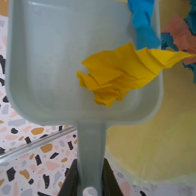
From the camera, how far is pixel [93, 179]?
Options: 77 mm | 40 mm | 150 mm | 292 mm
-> 77 mm
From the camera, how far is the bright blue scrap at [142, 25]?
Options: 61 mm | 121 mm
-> 121 mm
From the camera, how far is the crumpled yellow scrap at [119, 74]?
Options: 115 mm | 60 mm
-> 115 mm
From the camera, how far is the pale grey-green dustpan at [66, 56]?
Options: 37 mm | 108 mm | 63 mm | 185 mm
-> 108 mm
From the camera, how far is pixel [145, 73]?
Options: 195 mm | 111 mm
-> 111 mm
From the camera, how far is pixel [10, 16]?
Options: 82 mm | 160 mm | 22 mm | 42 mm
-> 82 mm
